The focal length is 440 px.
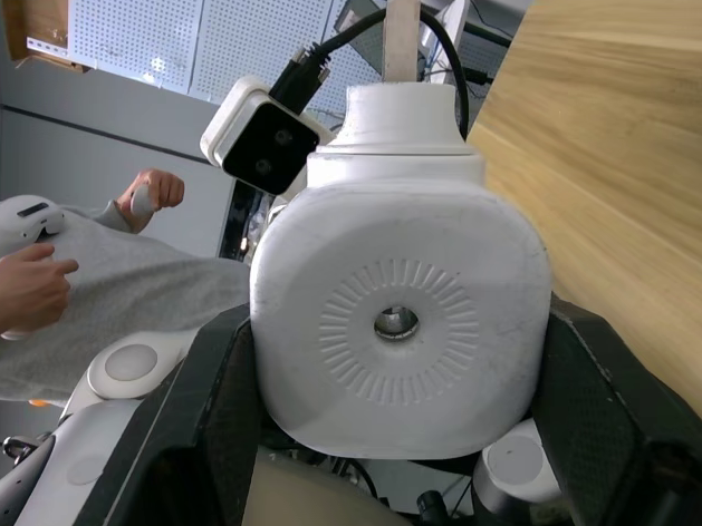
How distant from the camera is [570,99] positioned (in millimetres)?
482

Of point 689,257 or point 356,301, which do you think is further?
point 689,257

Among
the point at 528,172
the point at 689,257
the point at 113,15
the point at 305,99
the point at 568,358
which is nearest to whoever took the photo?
the point at 568,358

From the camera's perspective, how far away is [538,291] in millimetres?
77

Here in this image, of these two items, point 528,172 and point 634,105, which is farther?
point 528,172

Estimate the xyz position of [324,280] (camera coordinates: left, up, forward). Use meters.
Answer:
(0.005, -0.003, 0.077)

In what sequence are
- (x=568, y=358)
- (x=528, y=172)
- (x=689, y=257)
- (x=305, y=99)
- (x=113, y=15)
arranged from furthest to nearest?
(x=113, y=15)
(x=528, y=172)
(x=689, y=257)
(x=305, y=99)
(x=568, y=358)

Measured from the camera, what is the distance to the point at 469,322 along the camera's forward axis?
0.259ft

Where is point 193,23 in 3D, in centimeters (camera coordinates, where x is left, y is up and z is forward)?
(51.1, 77.9, 139.9)

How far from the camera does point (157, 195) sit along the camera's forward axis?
0.931 meters

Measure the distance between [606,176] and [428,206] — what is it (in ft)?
1.354

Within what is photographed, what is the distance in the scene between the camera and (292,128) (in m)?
0.221

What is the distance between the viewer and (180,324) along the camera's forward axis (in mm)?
756

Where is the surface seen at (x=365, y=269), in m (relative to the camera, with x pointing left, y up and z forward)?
(-0.003, -0.001, 0.077)

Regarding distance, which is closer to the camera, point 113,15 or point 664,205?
point 664,205

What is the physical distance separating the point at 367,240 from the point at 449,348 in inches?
1.02

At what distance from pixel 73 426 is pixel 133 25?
1.503 metres

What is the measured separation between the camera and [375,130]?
81mm

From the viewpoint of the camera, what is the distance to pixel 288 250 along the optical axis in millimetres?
76

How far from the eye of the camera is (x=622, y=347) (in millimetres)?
68

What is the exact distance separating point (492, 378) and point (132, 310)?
778 millimetres

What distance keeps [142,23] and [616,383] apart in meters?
1.703

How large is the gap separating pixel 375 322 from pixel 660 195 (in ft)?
1.212
